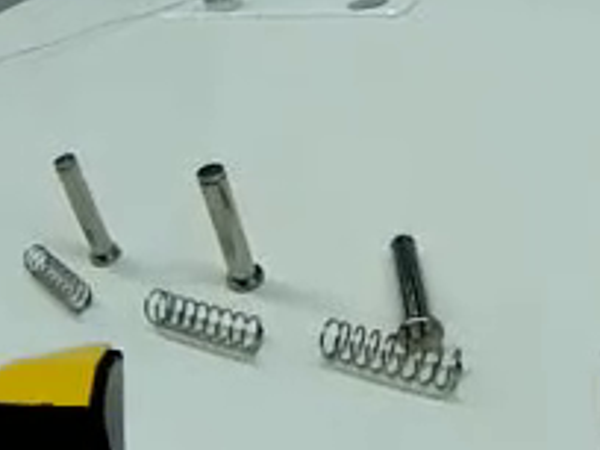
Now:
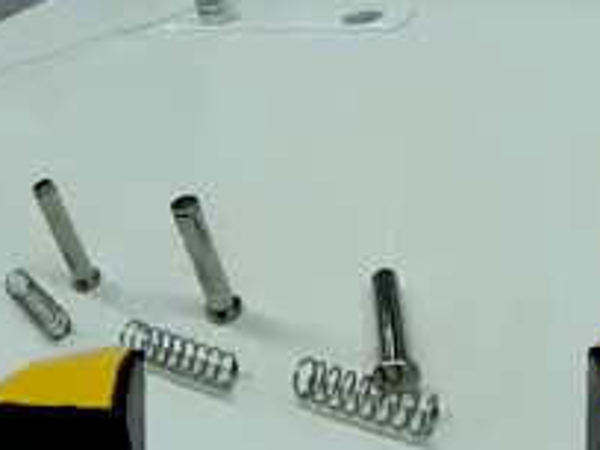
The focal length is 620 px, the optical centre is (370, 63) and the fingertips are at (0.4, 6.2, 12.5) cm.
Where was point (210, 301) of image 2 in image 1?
[232, 270]
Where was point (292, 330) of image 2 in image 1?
[314, 296]
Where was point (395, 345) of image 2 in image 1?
[418, 304]
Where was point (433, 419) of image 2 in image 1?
[458, 373]
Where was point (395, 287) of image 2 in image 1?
[414, 253]
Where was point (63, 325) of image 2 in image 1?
[84, 297]
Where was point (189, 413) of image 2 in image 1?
[212, 379]
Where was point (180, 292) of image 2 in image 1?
[203, 262]
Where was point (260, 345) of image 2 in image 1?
[284, 310]
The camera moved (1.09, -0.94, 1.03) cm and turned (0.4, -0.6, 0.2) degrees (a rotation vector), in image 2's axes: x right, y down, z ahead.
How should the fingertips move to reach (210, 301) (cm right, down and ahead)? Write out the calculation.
In image 1: (232, 270)
Lens distortion: too large to triangulate
Depth ≈ 24.1 cm
Right of the camera ≈ -6.7 cm
Down from the camera ≈ 10.0 cm
From the fingertips = (right, down, depth) - fingertips = (-6.7, 10.0, 24.1) - (0.4, 6.2, 12.5) = (-7.1, 3.8, 11.6) cm
Between the fingers? no
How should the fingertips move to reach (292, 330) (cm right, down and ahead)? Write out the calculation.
In image 1: (314, 296)
Lens distortion: too large to triangulate
Depth ≈ 23.4 cm
Right of the camera ≈ -3.2 cm
Down from the camera ≈ 10.8 cm
From the fingertips = (right, down, depth) - fingertips = (-3.2, 10.8, 23.4) - (0.4, 6.2, 12.5) = (-3.6, 4.6, 10.9) cm
Between the fingers? no
